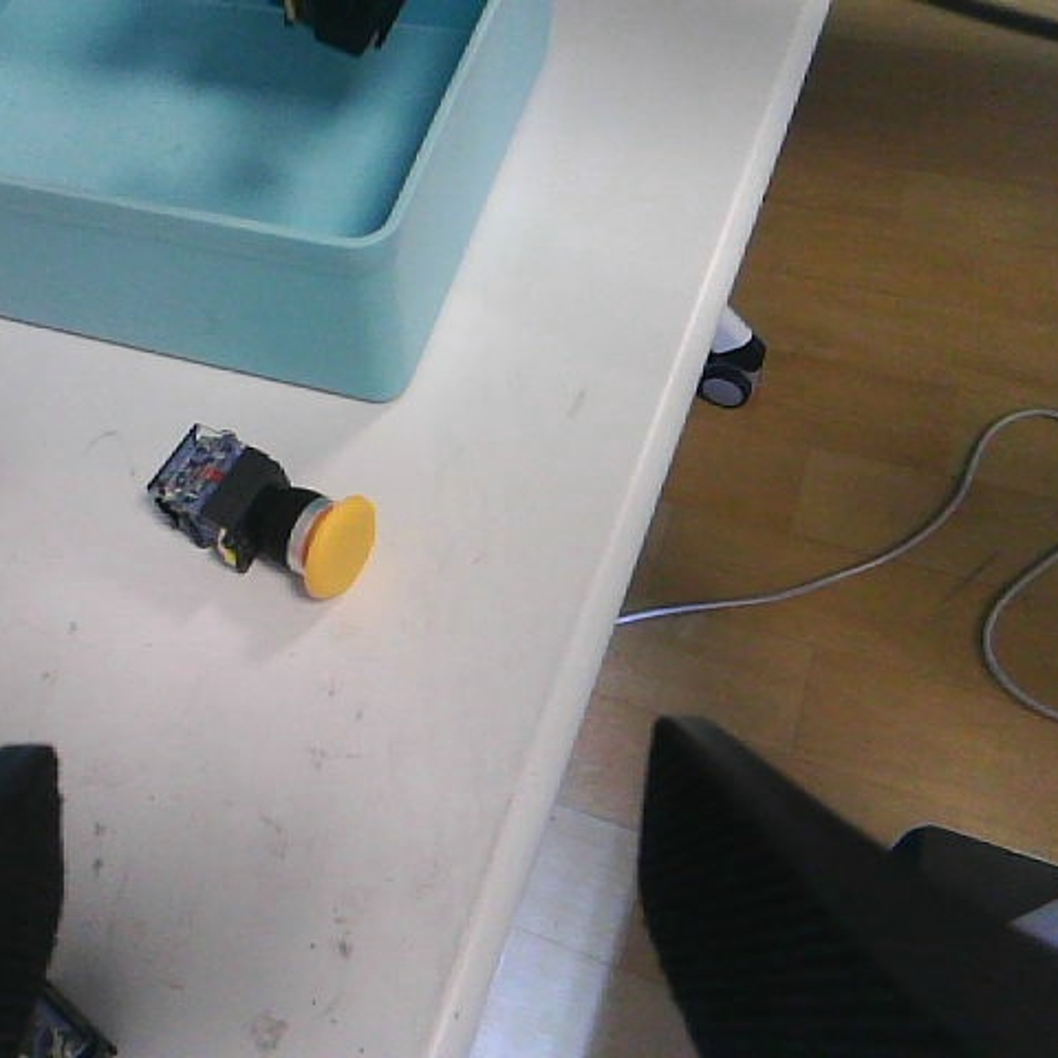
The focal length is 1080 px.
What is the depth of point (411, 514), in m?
0.402
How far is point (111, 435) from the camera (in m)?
0.439
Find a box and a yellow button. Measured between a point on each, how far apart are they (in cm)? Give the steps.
Box: pixel (177, 177), depth ≈ 49.6 cm
Yellow button: pixel (344, 534), depth ≈ 36.7 cm
Offset across the image ≈ 17.7 cm
Depth offset = 49.6 - 36.7 = 12.9 cm
Total distance = √(offset across the image² + depth offset²) = √(17.7² + 12.9²) = 21.9 cm
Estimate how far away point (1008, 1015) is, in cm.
6.4
